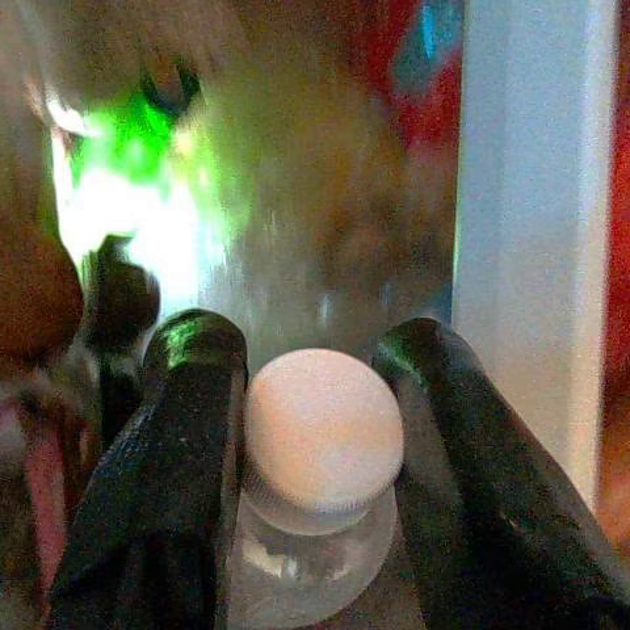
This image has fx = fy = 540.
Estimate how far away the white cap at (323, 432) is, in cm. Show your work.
Physical size ≈ 2.8 cm
Edges: (323, 349), (323, 533)
Size in pixels = 533 - 349 = 184 px
Distance = focal length × physical size / size in pixels = 540 × 2.8 / 184 = 8.2 cm
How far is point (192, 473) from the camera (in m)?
0.060
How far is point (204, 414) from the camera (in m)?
0.068
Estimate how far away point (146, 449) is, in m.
0.064
